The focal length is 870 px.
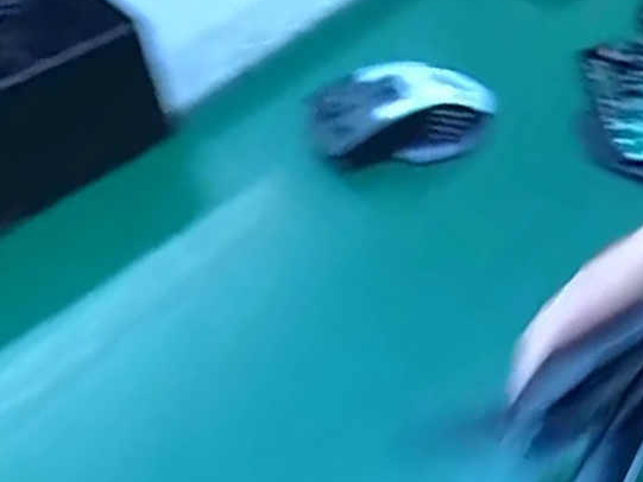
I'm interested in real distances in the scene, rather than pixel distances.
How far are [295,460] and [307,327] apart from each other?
7.1cm

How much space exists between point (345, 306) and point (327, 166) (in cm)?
8.9

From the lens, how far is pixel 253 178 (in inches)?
21.09

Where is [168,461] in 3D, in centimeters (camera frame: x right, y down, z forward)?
(-8.0, 11.8, 49.2)

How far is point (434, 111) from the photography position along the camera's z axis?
0.523m

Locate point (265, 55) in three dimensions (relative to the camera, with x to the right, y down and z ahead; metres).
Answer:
(-0.038, -0.130, 0.610)

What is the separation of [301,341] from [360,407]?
0.049 m

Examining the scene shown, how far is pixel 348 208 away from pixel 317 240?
29mm

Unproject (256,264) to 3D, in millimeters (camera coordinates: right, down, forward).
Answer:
(-36, 13, 502)

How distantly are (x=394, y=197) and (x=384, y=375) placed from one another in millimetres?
113

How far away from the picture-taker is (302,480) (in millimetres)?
481

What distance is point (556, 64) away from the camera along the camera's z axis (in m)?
0.557

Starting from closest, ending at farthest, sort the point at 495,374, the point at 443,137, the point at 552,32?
the point at 495,374
the point at 443,137
the point at 552,32

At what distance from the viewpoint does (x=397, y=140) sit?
0.532 m

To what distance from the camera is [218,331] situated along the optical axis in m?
0.496

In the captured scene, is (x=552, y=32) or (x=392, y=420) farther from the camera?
(x=552, y=32)

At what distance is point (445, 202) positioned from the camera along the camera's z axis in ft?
1.747

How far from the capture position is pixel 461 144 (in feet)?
1.739

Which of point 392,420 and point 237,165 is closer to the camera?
point 392,420

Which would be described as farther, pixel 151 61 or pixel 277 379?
pixel 151 61

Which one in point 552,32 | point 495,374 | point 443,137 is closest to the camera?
point 495,374

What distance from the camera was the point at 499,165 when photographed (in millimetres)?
527

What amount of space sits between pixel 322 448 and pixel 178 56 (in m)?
0.306
